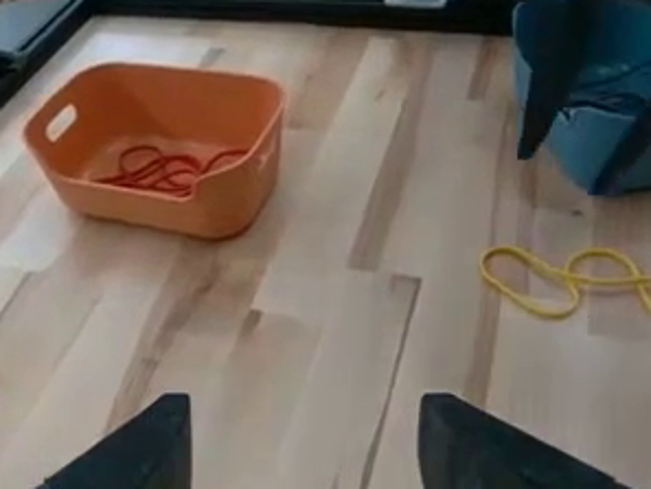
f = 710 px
Camera distance of pixel [108, 53], in inches?
Answer:
24 inches
Estimate depth: pixel [439, 310]. Report lengths in inches.
Answer:
15 inches
How far does the camera sit from pixel [472, 351], in inches?
Answer:
14 inches
Pixel [597, 255] or pixel [281, 12], farther from camera?
Answer:
pixel [281, 12]
Figure out whether pixel [343, 314] or pixel [430, 202] is nearer the camera.
Answer:
pixel [343, 314]
How much distance lies between pixel [472, 351] and pixel [343, 314], point to point, in inches?
Answer:
3 inches
